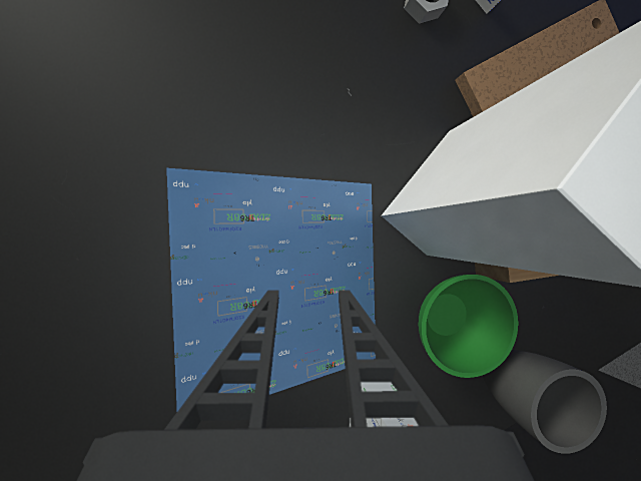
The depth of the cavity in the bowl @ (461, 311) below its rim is 1.5 inches.
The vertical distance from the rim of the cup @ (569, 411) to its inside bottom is 2.6 inches.
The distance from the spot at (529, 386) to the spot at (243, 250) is 9.1 inches.
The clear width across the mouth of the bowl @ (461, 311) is 2.9 inches.
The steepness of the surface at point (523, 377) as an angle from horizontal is 87°.
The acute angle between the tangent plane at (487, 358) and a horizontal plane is 74°.
